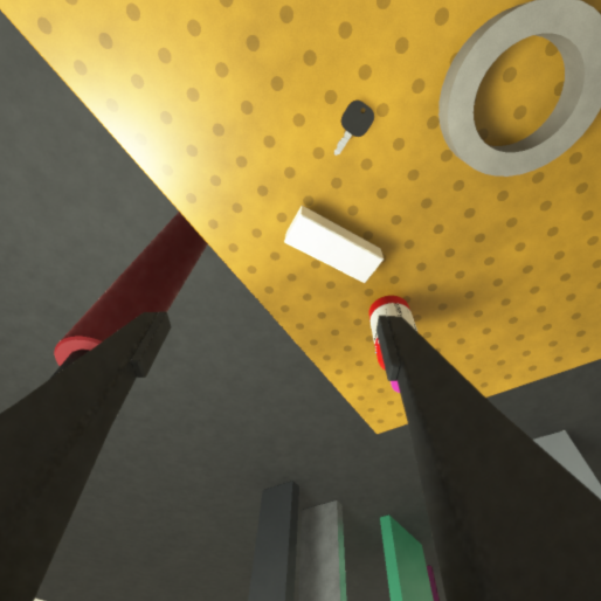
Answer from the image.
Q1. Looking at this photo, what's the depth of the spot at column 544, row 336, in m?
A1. 0.405 m.

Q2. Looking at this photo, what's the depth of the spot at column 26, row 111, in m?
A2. 0.909 m.

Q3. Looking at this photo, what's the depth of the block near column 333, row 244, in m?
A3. 0.322 m.

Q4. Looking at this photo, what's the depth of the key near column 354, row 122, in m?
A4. 0.280 m.

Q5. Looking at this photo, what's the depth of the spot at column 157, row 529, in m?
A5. 2.381 m.

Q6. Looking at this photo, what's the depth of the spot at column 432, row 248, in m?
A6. 0.346 m.

